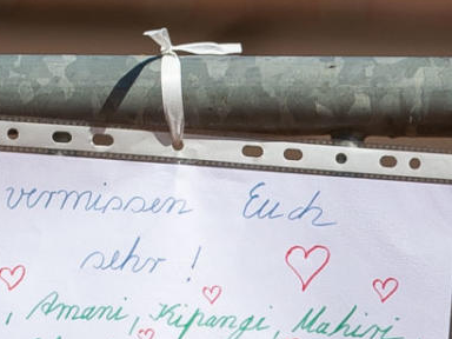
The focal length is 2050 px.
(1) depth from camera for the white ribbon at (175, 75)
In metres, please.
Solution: 1.015 m
